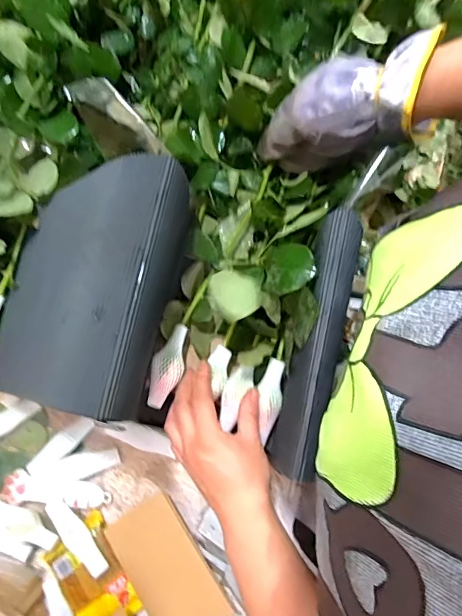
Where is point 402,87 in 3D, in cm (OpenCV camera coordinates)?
(14.8, -18.9, 37.4)

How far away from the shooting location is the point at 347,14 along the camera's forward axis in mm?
528

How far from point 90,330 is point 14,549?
0.30 metres

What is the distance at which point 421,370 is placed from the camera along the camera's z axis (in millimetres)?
174

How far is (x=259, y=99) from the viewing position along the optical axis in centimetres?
49.3

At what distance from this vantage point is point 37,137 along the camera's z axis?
50.7 cm

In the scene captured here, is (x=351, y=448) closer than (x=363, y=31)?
Yes

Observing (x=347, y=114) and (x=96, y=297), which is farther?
(x=347, y=114)

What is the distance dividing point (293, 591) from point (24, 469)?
1.067 feet

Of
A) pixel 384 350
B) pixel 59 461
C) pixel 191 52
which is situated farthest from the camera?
pixel 191 52

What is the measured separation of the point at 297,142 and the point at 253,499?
34.8 cm

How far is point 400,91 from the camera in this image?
1.229ft

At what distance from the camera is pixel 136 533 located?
17.31 inches

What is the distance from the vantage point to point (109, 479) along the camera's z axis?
18.07 inches

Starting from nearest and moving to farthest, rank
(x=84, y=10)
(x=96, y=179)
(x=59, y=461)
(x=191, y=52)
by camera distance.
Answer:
(x=96, y=179) → (x=59, y=461) → (x=84, y=10) → (x=191, y=52)

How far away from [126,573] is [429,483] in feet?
1.32

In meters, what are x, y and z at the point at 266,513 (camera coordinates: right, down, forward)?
(0.029, 0.170, 0.332)

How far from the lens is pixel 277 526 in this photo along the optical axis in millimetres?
327

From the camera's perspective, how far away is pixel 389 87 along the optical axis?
1.264 feet

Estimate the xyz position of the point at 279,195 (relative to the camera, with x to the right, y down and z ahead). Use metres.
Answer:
(0.054, -0.126, 0.479)

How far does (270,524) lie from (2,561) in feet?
0.99

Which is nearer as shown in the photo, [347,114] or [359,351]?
[359,351]

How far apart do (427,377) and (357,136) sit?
0.31m
